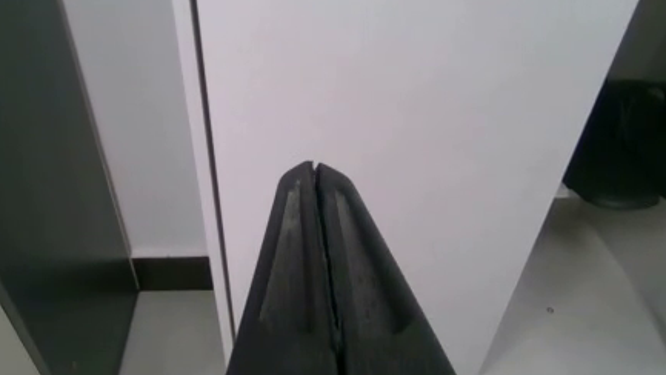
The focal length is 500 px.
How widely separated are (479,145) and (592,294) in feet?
1.422

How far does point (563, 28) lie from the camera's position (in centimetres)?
34.4

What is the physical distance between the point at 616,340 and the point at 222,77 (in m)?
0.591

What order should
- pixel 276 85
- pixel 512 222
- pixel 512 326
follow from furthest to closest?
1. pixel 512 326
2. pixel 512 222
3. pixel 276 85

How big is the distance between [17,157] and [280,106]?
29.3 cm

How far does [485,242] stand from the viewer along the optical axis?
1.495 feet

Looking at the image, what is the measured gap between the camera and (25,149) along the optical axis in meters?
0.483

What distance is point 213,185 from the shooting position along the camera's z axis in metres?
0.392

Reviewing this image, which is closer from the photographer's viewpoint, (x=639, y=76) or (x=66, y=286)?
(x=66, y=286)

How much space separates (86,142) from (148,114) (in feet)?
0.288

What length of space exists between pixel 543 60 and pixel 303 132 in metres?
0.164

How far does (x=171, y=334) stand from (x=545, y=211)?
61.7 cm

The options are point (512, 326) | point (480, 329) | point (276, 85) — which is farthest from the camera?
point (512, 326)

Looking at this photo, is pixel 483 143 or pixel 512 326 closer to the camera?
pixel 483 143

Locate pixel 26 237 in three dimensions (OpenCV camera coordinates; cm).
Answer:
(-30.9, 5.0, 48.4)

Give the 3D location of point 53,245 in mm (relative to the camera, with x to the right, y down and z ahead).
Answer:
(-315, 64, 541)

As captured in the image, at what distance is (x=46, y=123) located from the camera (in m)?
0.532

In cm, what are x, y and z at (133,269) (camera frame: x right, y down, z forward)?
(-34.3, 14.0, 83.8)

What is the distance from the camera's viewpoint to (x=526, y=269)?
742 millimetres

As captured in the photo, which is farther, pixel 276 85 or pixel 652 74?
pixel 652 74

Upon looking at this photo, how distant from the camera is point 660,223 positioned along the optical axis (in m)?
0.680

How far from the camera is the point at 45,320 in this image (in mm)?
520

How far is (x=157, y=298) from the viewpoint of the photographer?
86.2 centimetres
